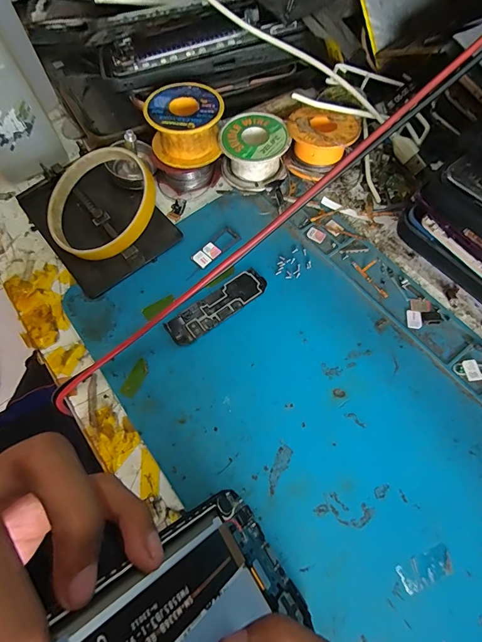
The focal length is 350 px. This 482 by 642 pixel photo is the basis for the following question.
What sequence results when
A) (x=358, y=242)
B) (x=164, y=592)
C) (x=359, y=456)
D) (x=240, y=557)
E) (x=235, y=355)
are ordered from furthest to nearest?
1. (x=358, y=242)
2. (x=235, y=355)
3. (x=359, y=456)
4. (x=240, y=557)
5. (x=164, y=592)

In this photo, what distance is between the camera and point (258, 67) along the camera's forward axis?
280 millimetres

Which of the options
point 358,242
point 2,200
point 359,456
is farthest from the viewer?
point 2,200

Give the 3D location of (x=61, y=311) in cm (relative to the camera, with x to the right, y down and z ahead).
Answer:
(-12.2, -0.7, 23.7)

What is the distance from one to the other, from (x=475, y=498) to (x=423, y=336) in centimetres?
9.2

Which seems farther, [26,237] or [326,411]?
[26,237]

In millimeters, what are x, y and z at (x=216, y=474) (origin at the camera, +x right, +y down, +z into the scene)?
(-13, 84, 190)

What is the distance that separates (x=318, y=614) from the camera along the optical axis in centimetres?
16.3

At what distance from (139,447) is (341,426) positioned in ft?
0.381

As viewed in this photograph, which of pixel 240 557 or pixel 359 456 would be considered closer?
pixel 240 557

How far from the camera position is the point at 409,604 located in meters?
0.164

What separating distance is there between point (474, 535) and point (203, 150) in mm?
284

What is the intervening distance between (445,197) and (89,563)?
0.230 metres

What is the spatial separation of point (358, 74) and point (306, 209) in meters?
0.123

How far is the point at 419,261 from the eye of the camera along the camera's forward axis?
0.804ft

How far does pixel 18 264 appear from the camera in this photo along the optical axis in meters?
0.255

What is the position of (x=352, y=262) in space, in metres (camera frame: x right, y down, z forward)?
(0.078, -0.041, 0.245)

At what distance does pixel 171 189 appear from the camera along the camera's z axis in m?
0.283

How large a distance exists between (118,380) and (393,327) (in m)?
0.176

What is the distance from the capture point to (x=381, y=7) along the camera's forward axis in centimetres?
28.0

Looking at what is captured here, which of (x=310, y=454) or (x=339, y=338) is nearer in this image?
(x=310, y=454)

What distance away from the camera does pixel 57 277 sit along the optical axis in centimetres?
24.9

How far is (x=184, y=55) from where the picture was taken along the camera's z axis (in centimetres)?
25.8
